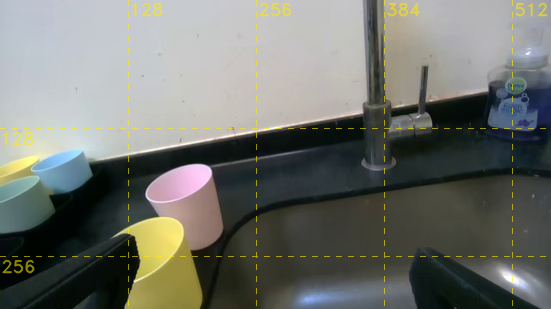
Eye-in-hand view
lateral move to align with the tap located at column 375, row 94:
5.0 inches right
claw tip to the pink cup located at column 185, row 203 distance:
8.7 inches
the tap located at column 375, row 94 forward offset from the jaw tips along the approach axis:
11.7 inches
